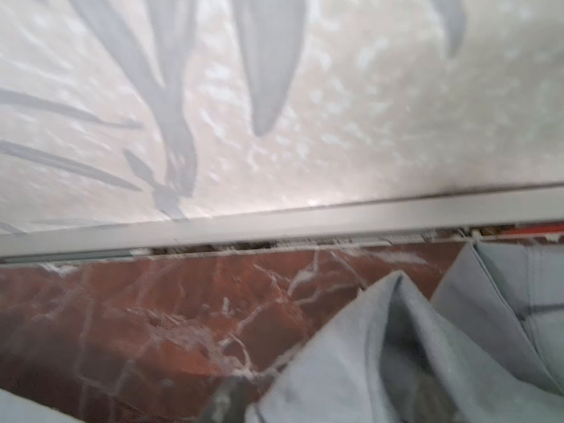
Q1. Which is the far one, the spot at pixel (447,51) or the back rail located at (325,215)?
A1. back rail located at (325,215)

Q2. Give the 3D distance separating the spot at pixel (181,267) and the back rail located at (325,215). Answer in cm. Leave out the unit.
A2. 12.7

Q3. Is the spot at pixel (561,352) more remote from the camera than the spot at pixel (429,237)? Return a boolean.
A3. false

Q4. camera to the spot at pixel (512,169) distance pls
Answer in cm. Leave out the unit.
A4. 23.4

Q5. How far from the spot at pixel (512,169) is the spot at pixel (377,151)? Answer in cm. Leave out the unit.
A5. 9.0

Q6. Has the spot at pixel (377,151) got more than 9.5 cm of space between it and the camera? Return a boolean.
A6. true

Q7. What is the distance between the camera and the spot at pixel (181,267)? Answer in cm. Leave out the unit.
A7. 33.2

